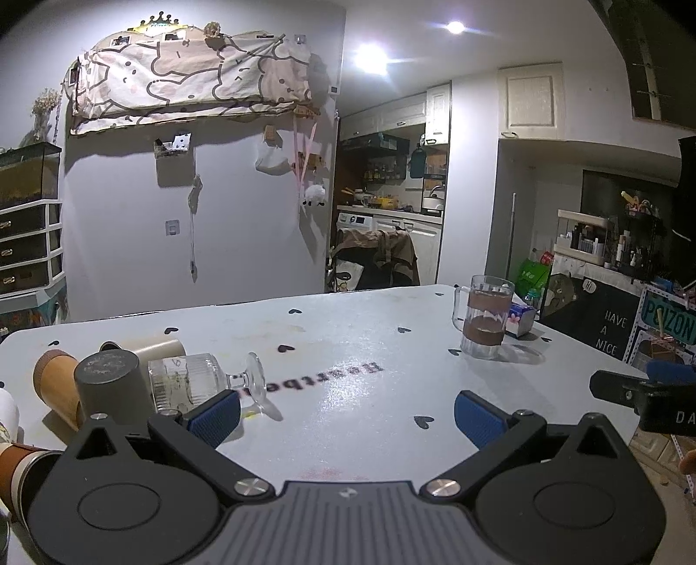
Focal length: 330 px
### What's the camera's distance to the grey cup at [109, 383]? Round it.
Maybe 7 inches.

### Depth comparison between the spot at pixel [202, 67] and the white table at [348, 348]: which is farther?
The spot at pixel [202, 67], it's more distant.

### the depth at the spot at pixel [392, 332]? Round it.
I'd say 23 inches.

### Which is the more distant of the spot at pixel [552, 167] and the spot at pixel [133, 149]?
The more distant is the spot at pixel [552, 167].

